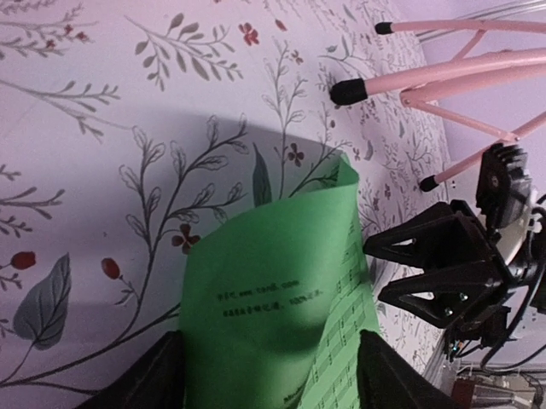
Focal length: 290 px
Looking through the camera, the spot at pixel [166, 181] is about 109 millimetres away.
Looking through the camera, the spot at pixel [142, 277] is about 97 millimetres away.
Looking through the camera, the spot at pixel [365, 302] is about 215 millimetres away.
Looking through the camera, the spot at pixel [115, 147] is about 95 millimetres away.
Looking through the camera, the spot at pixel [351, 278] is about 200 millimetres away.
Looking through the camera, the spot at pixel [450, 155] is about 703 millimetres away.
